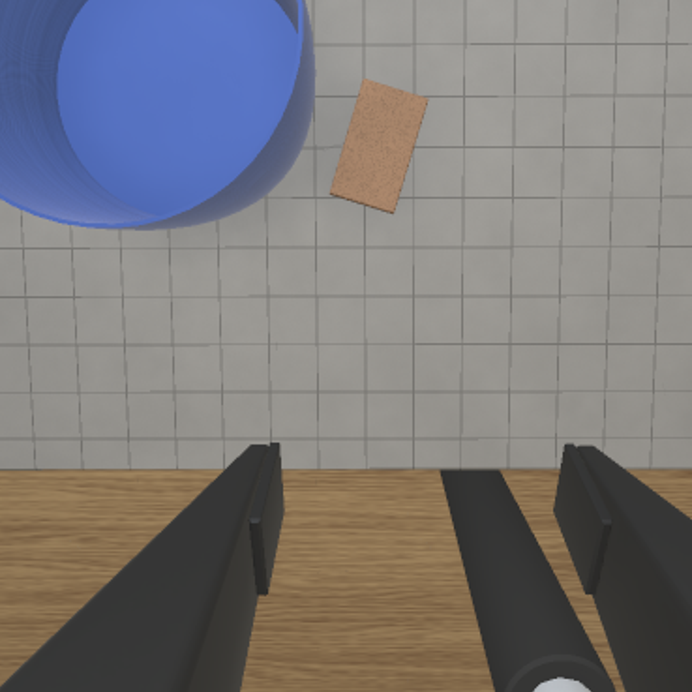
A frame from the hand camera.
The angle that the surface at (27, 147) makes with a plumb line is 6 deg.
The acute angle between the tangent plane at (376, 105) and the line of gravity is 90 deg.
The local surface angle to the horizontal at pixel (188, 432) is 0 deg.
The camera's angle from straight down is 10 deg.
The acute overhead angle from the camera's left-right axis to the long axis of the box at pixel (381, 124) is 73 deg.
